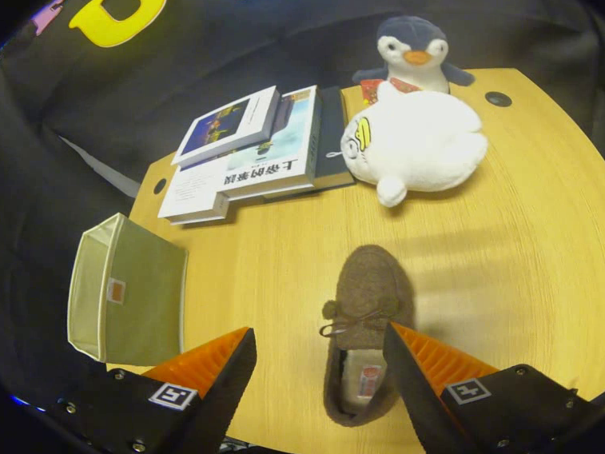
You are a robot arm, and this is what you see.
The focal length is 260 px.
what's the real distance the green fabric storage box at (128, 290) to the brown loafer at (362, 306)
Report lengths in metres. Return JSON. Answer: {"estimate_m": 0.337}
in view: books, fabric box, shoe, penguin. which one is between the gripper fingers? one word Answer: Shoe
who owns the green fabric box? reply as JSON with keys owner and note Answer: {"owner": null, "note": "can't tell the owner from the photo"}
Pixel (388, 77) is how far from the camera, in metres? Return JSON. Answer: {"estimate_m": 0.310}
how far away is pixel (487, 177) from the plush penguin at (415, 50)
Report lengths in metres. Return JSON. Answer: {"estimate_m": 0.221}
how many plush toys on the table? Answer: Two plush toys
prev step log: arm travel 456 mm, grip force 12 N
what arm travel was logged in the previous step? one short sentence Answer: The logged arm travel was 456 mm.
